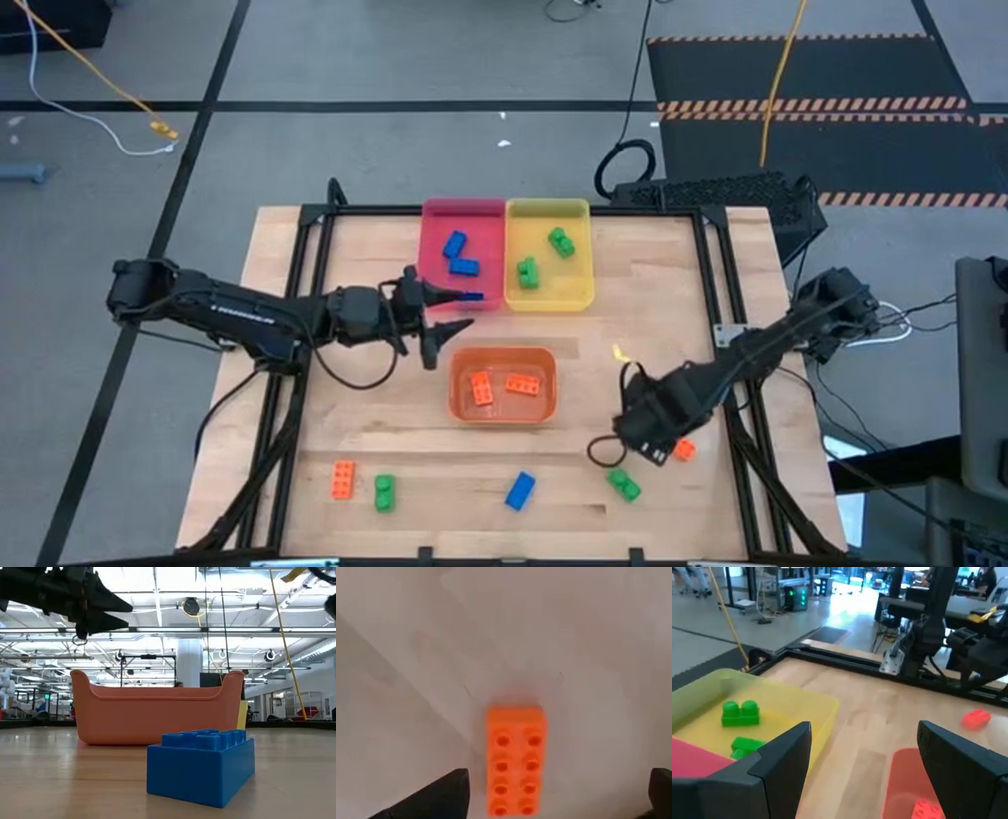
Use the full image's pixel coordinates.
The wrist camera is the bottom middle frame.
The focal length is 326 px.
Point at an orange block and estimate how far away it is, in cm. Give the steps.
Position in the image: (515, 761)
Endpoints: (515, 705), (515, 815)
Apparent size = 815 - 705 = 110 px
Physical size: about 6.5 cm
Depth = focal length * physical size / apparent size = 326 * 6.5 / 110 = 19.3 cm
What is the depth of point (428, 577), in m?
0.149
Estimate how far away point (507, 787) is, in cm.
18.3
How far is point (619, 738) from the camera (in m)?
0.206
